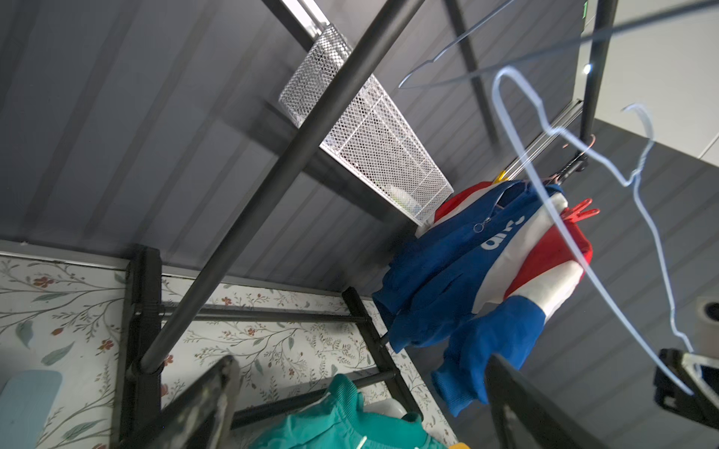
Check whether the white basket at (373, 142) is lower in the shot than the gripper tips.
no
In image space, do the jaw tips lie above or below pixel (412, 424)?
above
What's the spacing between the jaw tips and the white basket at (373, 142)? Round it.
approx. 32 centimetres
